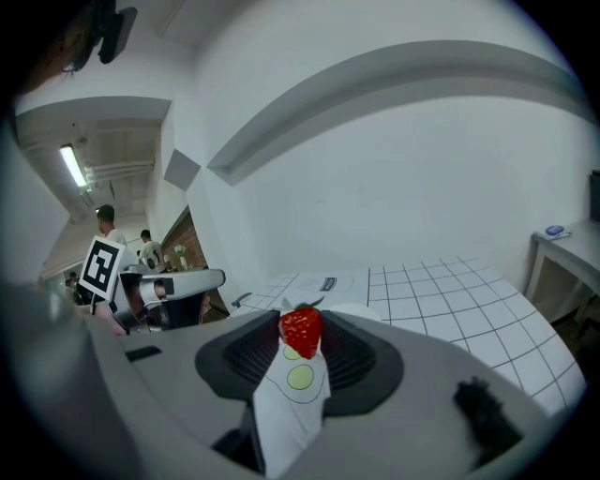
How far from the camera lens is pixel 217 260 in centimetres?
85.9

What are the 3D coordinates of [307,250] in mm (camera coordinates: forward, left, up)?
(712, -29, -61)

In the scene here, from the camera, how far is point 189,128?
0.619 m

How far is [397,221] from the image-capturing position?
472mm

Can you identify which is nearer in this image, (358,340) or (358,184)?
(358,340)

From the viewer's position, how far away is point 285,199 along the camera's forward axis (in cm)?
68.7

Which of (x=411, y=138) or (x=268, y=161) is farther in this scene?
(x=268, y=161)

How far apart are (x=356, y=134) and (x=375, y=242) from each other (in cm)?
43.1

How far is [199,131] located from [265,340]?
115.6cm

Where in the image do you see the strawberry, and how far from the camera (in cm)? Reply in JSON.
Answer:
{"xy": [303, 331], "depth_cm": 9.6}

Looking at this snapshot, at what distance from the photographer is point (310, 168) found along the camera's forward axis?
0.579 m

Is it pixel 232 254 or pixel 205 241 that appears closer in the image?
pixel 232 254

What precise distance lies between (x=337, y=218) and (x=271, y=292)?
403mm

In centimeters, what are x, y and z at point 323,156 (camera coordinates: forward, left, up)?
(53.5, -9.4, 34.4)

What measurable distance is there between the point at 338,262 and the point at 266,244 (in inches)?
17.44

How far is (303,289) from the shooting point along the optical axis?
48.2 cm

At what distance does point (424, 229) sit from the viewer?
428mm

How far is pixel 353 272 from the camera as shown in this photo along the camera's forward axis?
0.492 metres
